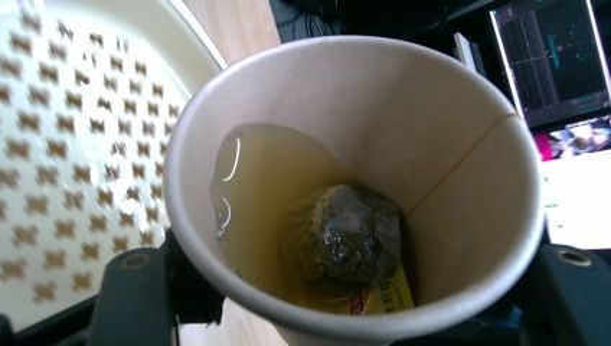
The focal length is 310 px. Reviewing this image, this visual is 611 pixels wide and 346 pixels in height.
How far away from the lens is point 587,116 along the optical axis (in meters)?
1.382

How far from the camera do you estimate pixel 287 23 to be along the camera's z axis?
1694 millimetres

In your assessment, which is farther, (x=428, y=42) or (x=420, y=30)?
(x=428, y=42)

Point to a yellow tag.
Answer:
(385, 296)

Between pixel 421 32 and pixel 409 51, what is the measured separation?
5.188 feet

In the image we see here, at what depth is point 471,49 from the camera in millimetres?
1441

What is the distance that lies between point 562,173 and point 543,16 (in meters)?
0.725

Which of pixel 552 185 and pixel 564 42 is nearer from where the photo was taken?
pixel 564 42

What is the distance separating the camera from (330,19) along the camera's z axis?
1952 millimetres

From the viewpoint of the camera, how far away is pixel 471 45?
4.787 ft

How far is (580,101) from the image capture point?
1.389 metres

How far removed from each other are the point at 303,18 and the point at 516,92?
3.865 ft

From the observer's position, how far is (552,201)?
1.496 metres

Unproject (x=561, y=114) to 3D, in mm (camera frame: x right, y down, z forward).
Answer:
(1189, -274, 1433)

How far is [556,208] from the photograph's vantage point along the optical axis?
1490 mm

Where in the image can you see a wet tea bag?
(346,235)

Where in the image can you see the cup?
(353, 195)

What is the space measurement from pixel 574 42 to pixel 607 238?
0.887m

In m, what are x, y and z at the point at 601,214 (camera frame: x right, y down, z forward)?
(1.340, 0.181, 1.400)
